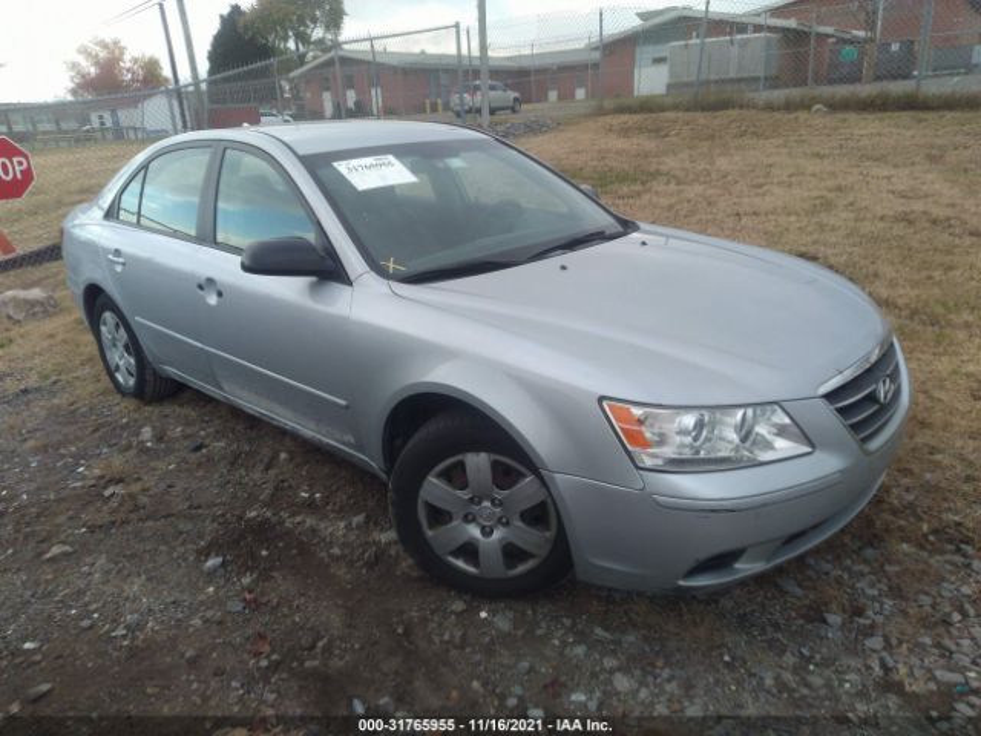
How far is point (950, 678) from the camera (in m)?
2.164
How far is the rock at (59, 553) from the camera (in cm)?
309.0
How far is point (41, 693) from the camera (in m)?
2.332
